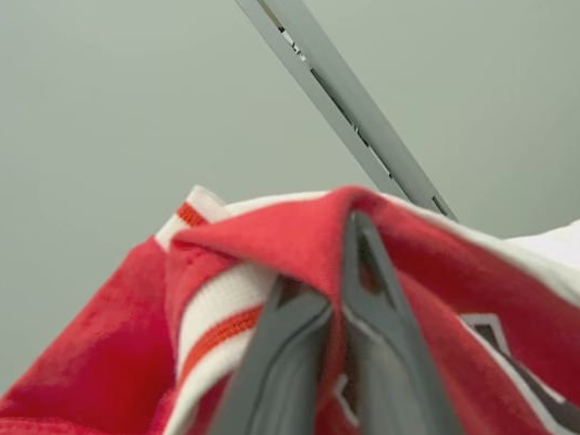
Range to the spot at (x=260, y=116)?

58.8cm

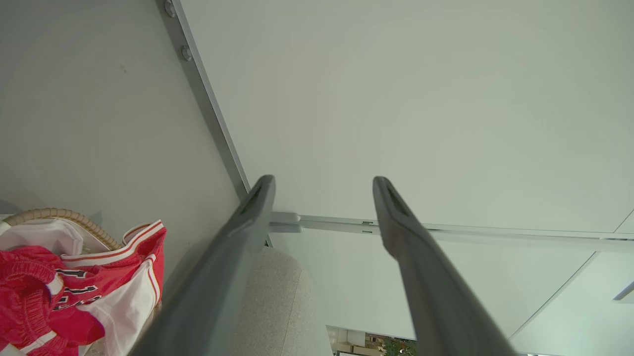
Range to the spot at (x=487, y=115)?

51.6cm

